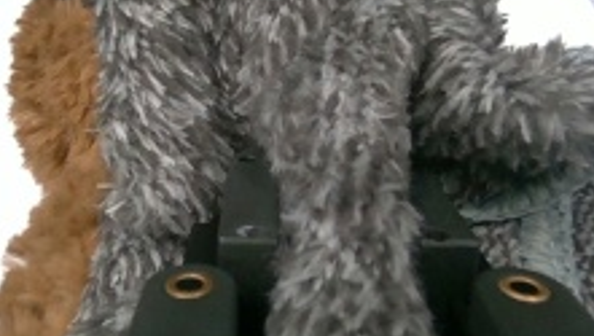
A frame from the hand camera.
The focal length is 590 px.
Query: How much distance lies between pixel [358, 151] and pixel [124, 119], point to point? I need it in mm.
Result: 42
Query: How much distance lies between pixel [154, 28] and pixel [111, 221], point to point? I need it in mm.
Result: 35
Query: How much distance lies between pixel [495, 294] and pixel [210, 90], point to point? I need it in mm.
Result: 56
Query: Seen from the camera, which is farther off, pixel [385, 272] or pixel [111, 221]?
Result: pixel [111, 221]
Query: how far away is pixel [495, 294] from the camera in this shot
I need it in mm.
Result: 72
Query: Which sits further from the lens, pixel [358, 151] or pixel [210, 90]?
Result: pixel [210, 90]
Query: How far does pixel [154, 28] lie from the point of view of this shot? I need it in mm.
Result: 103
